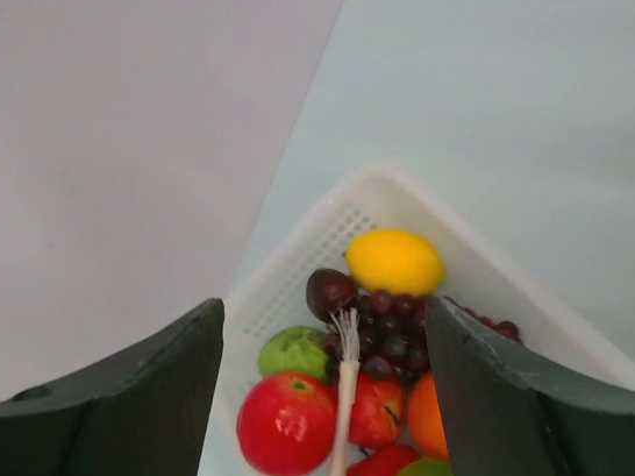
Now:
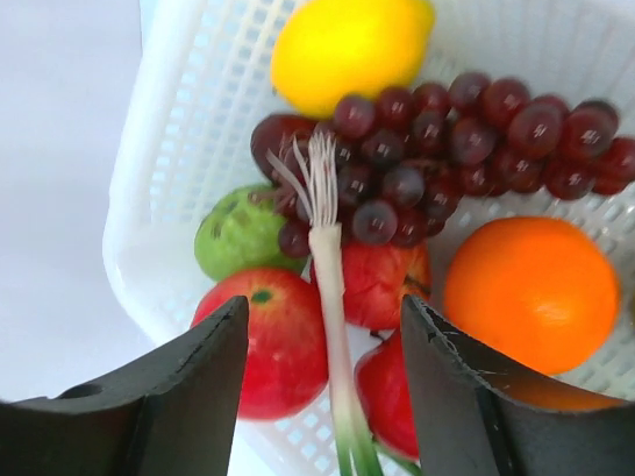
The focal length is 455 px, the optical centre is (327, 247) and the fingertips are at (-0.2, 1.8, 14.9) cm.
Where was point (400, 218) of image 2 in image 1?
[392, 365]
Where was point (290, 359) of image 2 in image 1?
[308, 431]
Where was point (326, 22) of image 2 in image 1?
[379, 246]
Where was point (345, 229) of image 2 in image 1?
[361, 366]
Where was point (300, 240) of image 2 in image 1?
[336, 368]
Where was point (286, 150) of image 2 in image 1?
[339, 310]
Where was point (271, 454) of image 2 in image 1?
out of view
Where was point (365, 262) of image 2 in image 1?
[367, 389]
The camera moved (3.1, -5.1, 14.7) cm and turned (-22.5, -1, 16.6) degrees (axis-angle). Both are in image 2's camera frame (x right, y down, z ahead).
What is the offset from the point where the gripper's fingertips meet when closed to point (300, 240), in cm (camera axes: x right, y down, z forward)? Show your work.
In image 1: (336, 368)
Lens distortion: small
Without the rotation = (336, 368) rotated by (22.5, 1, -16.6) degrees = (351, 180)
Disparity in y = 180 - 240 = -60 px
Pixels from centre = 180 - 247 = -67 px
Depth = (focal length * move down - pixels from centre * move ahead) / disparity = (455 * (-5.1) - (-67) * 14.7) / (-60) = (-2320.5 - (-984.9)) / (-60) = -1335.6 / (-60) = 22.3 cm
Right of the camera = (x - centre x) * depth / focal length = (300 - 327) * 22.3 / 455 = -1.3 cm
Down from the camera = (y - centre y) * depth / focal length = (240 - 247) * 22.3 / 455 = -0.3 cm
From the fingertips = (right, down, depth) - fingertips = (-1.3, -0.3, 22.3) - (-0.2, 1.8, 14.9) = (-1.1, -2.1, 7.4) cm
Between the fingers? no
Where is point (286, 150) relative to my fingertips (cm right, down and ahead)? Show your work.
In image 1: (339, 310)
Lens distortion: small
Without the rotation = (339, 310) rotated by (22.5, 1, -16.6) degrees = (339, 123)
Disparity in x = 339 - 286 = 53 px
Pixels from centre = 339 - 327 = 12 px
Depth = (focal length * move right - pixels from centre * move ahead) / disparity = (455 * 3.1 - 12 * 14.7) / 53 = (1410.5 - 176.4) / 53 = 1234.1 / 53 = 23.3 cm
Right of the camera = (x - centre x) * depth / focal length = (286 - 327) * 23.3 / 455 = -2.1 cm
Down from the camera = (y - centre y) * depth / focal length = (150 - 247) * 23.3 / 455 = -5.0 cm
From the fingertips = (right, down, depth) - fingertips = (-2.1, -5.0, 23.3) - (-0.2, 1.8, 14.9) = (-1.9, -6.8, 8.4) cm
Between the fingers? no
